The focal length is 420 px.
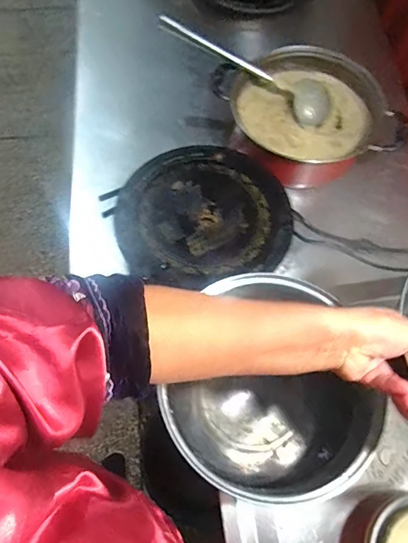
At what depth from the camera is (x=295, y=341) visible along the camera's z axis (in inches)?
13.66

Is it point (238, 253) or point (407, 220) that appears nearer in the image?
point (238, 253)

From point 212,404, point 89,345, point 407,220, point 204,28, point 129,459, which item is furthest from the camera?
point 129,459

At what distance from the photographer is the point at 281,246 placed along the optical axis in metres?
0.66

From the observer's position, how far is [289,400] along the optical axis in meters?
0.58

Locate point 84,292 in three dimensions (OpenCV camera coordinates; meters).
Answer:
(-0.089, 0.016, 0.307)

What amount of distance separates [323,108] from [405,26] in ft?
1.80

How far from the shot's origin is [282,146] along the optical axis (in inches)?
30.69

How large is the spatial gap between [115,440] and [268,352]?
3.708 ft

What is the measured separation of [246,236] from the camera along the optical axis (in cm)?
67.2

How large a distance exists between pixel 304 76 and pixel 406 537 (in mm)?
828

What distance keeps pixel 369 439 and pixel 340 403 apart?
0.11m

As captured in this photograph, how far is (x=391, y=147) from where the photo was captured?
0.75m

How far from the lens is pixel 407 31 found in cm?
113.3

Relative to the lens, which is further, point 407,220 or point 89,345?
point 407,220

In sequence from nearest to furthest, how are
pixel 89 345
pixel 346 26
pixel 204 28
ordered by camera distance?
pixel 89 345 → pixel 204 28 → pixel 346 26

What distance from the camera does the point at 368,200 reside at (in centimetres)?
80.9

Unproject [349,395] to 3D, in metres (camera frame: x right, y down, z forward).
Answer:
(0.194, 0.167, 0.569)

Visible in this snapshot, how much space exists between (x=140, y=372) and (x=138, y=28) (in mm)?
1076

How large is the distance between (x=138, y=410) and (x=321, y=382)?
0.91 m

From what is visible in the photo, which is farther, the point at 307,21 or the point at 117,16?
the point at 307,21

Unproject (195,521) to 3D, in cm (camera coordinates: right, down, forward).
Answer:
(-2.2, 68.1, 110.9)

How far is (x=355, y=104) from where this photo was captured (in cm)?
82.1
